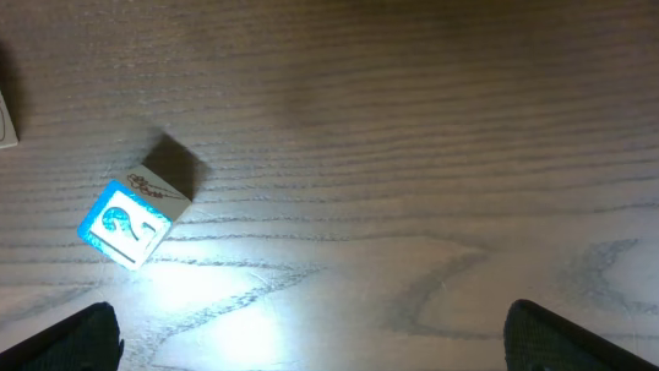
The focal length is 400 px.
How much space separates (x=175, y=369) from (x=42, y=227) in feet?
0.322

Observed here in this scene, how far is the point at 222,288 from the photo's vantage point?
0.640 feet

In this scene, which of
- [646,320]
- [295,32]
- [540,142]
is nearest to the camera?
[295,32]

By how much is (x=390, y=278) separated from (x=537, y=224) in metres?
0.077

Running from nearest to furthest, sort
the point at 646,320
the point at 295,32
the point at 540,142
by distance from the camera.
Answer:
the point at 295,32 → the point at 540,142 → the point at 646,320

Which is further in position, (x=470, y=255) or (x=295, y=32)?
(x=470, y=255)

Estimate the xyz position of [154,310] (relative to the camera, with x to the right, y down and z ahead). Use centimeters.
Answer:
(-8.8, 6.3, 19.5)

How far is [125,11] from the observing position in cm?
16.1

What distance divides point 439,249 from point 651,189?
0.106 metres

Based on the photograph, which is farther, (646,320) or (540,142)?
(646,320)

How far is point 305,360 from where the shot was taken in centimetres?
20.9

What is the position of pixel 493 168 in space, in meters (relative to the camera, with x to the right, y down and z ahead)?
(0.077, -0.008, 0.191)

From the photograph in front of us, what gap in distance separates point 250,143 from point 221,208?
0.034 m

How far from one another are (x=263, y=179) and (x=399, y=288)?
88mm

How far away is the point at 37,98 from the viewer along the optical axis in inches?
6.54

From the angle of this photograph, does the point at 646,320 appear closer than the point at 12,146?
No

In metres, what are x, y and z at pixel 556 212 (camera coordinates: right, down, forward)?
(0.111, 0.013, 0.200)

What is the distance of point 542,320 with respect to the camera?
0.082 m

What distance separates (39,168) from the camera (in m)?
0.173

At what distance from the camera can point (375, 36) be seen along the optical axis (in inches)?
6.79

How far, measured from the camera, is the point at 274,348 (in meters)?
0.205

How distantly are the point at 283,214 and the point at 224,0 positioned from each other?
0.319 feet

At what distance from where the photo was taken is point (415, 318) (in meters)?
0.208
